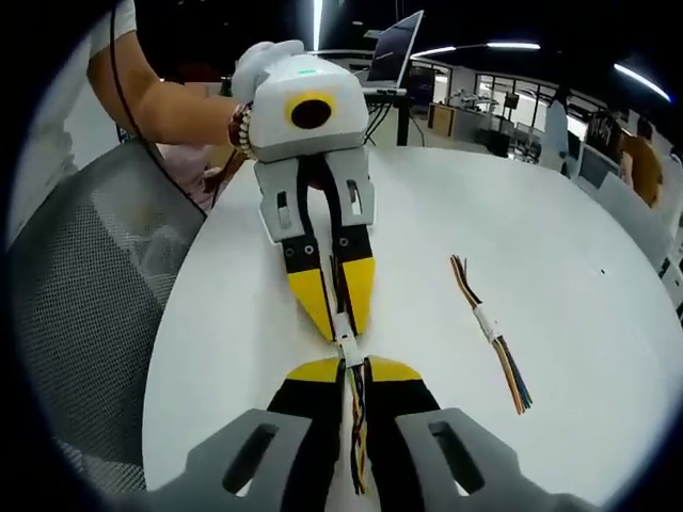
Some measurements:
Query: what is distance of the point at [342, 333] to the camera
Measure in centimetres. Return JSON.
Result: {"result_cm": 13.6}
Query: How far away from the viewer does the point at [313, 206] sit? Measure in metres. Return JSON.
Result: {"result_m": 0.288}
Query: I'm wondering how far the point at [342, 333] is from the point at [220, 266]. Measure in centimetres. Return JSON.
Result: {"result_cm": 15.2}
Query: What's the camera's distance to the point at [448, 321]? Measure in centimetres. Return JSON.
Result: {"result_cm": 15.9}
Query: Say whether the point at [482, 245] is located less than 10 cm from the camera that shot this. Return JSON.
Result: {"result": false}
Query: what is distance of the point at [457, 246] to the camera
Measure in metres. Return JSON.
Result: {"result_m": 0.225}
